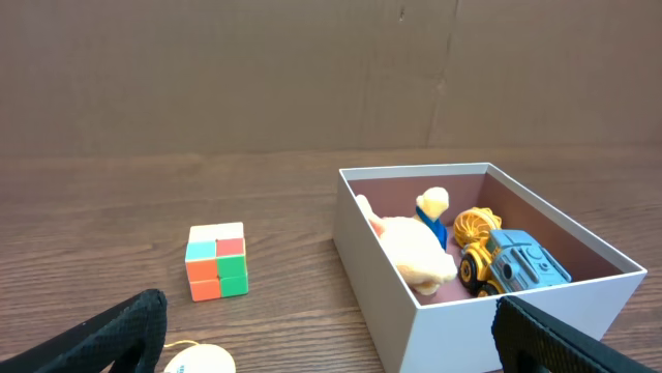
Question: Say the depth of the point at (49,101). A rough figure will do.
Answer: roughly 495 mm

Question: How far is the point at (564,334) from me, looking through this camera? A rough figure will do.
Answer: roughly 70 mm

Question: What depth would a depth sensor at the camera report for the point at (469,64)? A rough figure will do.
Answer: roughly 619 mm

